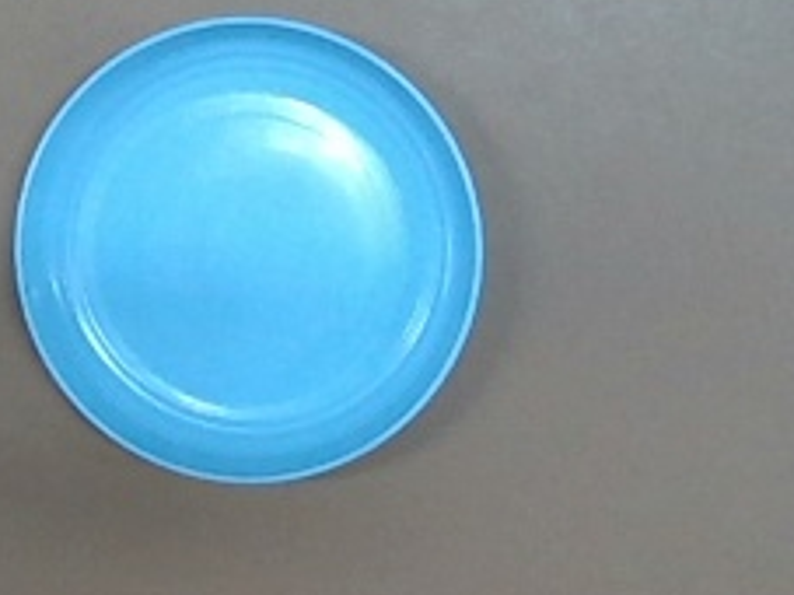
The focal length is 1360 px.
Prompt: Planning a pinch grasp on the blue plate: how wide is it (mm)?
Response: roughly 197 millimetres

